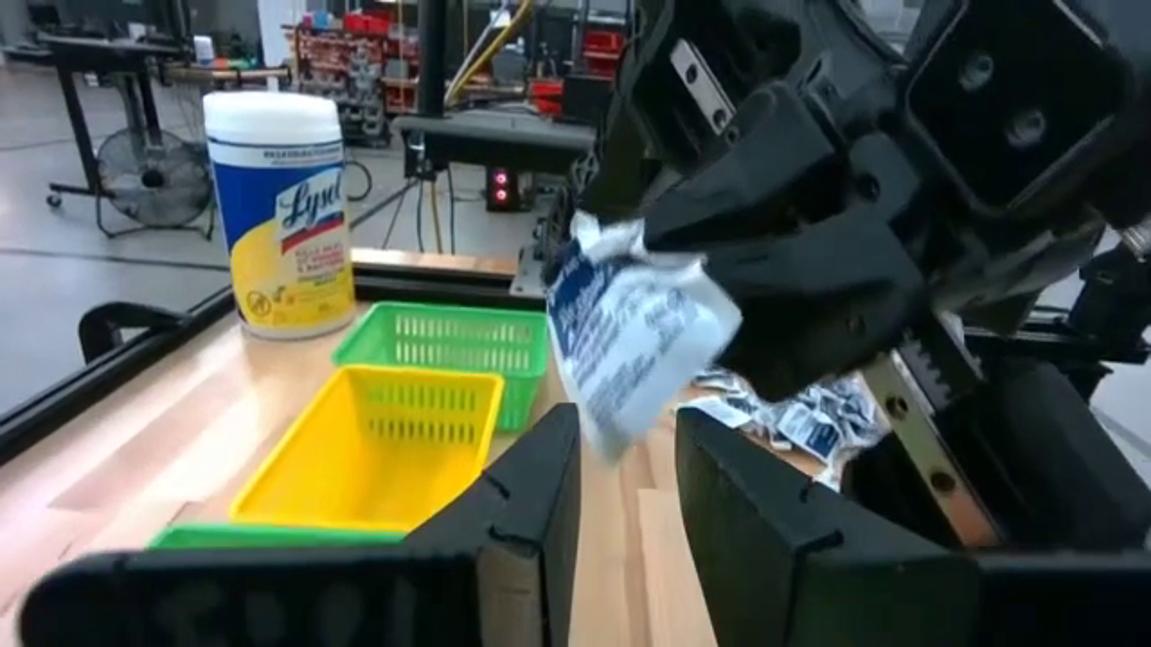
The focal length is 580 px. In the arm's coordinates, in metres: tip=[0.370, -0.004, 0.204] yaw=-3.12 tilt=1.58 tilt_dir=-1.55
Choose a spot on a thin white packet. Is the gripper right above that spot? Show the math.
Thin white packet: at (644, 320)
Spot straight below the gripper: (634, 429)
Gap right in the image ≈ 0.001 m
Gap up in the image ≈ 0.011 m
Image right, in the arm's axes = (cos(yaw), sin(yaw)) = (cos(-3.12), sin(-3.12)) = (-1.000, -0.022)
Image up, in the arm's axes = (-sin(yaw), cos(yaw)) = (0.022, -1.000)
Move = gap right × image right + gap up × image up = 0.001 × (-1.000, -0.022) + 0.011 × (0.022, -1.000) = (-0.001, -0.011) m
Target = tip + move = (0.370, -0.004) + (-0.001, -0.011) = (0.369, -0.015) m
Distance to move = √((-0.001)² + (-0.011)²) = 0.011 m
Lined up (within 0.02 m)? 0.011 < 0.02, so yes
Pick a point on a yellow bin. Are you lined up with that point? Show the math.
Yellow bin: at (378, 457)
Spot straight below the gripper: (634, 429)
Gap right in the image ≈ -0.136 m
Gap up in the image ≈ 0.249 m (measured in the arm's xy plane; from this camera angle, the point appears below the landing spot)
Image right, in the arm's axes = (cos(yaw), sin(yaw)) = (cos(-3.12), sin(-3.12)) = (-1.000, -0.022)
Image up, in the arm's axes = (-sin(yaw), cos(yaw)) = (0.022, -1.000)
Move = gap right × image right + gap up × image up = -0.136 × (-1.000, -0.022) + 0.249 × (0.022, -1.000) = (0.141, -0.246) m
Target = tip + move = (0.370, -0.004) + (0.141, -0.246) = (0.511, -0.250) m
Distance to move = √(0.141² + (-0.246)²) = 0.284 m
Lined up (within 0.02 m)? 0.284 ≥ 0.02, so no
